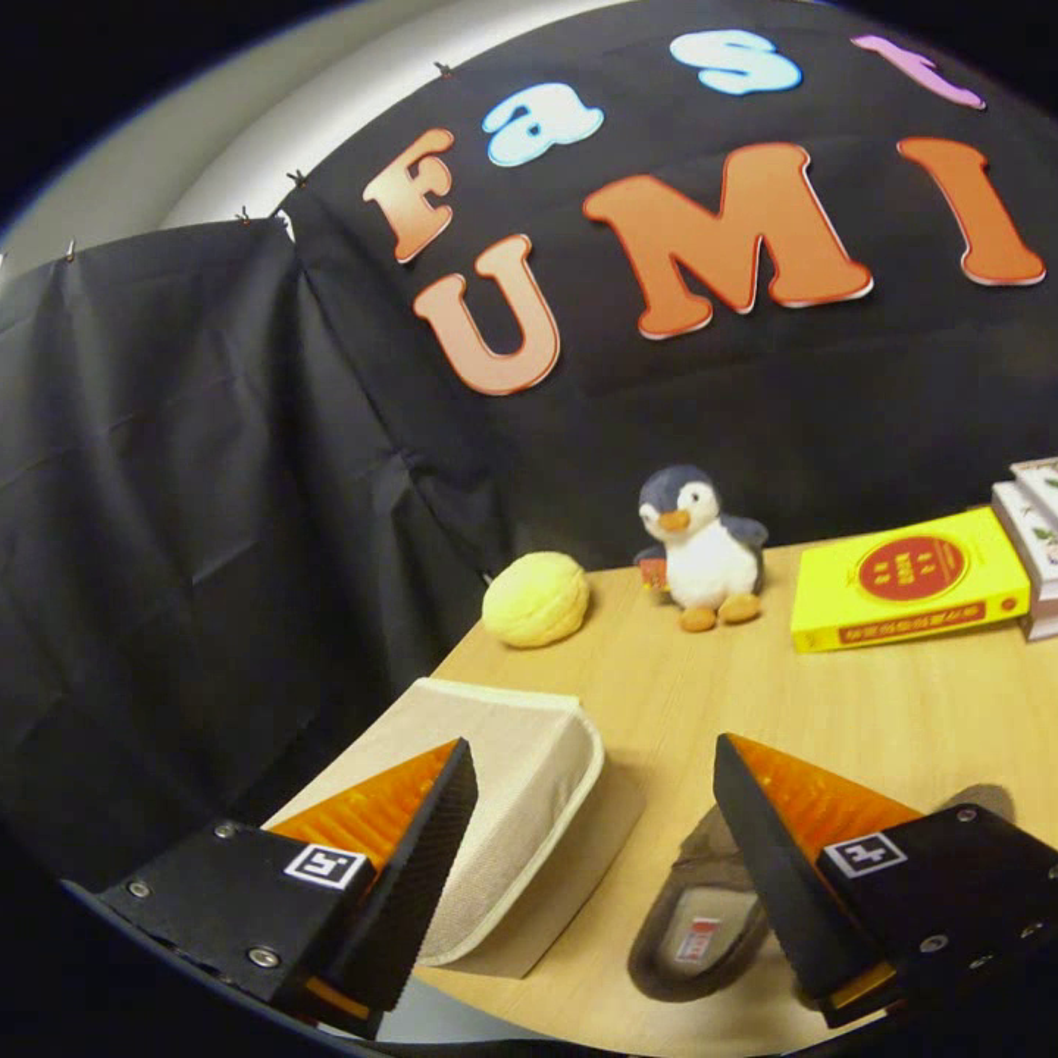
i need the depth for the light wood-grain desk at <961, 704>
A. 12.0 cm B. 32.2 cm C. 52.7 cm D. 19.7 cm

B

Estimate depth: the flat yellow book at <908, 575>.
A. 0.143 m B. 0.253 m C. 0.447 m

C

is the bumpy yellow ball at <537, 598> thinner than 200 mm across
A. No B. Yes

B

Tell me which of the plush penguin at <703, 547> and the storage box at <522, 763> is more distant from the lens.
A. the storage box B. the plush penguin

B

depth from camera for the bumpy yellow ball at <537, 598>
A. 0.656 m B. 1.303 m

A

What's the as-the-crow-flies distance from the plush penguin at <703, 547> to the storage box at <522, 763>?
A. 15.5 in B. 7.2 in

A

